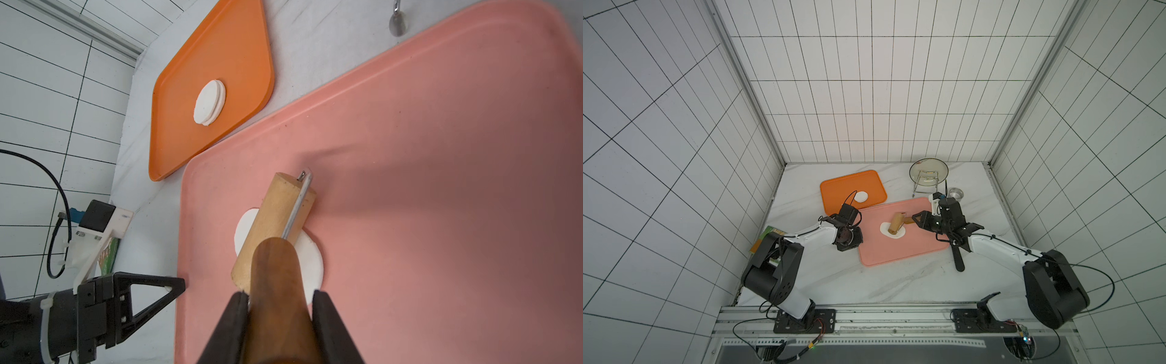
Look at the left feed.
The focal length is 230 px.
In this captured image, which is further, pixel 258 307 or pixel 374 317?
pixel 374 317

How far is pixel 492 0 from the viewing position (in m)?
0.141

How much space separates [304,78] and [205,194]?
0.587 feet

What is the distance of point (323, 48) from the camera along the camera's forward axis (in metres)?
0.218

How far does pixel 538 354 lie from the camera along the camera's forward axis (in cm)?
11.7

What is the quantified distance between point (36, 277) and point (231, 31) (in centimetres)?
65.6

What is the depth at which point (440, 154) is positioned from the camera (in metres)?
0.150

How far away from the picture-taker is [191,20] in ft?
1.430

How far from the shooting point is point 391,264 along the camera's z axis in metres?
0.158

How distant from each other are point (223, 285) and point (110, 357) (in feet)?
1.090

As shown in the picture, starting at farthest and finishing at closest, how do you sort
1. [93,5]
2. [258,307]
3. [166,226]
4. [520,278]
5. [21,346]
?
[93,5], [166,226], [21,346], [520,278], [258,307]

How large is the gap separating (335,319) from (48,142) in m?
0.746

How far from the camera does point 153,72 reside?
51.5 cm

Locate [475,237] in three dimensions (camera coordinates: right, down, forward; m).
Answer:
(0.104, 0.029, 0.135)

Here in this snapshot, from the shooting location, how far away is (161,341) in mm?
309

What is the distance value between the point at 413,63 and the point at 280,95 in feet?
0.415

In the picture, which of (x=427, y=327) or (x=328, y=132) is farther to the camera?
(x=328, y=132)

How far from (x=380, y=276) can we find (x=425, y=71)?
0.444ft

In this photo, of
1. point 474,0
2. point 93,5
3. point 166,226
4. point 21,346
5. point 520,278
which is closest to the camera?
point 520,278

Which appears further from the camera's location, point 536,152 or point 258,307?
point 536,152

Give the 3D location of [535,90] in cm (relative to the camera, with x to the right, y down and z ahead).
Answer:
(13.2, -4.7, 12.8)

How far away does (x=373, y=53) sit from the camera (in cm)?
18.7

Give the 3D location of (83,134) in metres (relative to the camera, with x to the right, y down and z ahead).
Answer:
(-0.534, -0.113, 0.566)
